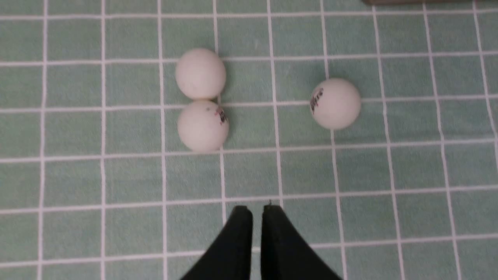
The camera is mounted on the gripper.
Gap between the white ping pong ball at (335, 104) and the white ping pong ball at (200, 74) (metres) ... 0.07
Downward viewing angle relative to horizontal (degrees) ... 80
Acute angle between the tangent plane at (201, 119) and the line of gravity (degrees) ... 83
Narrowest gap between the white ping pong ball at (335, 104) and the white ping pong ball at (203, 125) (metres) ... 0.07
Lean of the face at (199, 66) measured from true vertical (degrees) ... 86
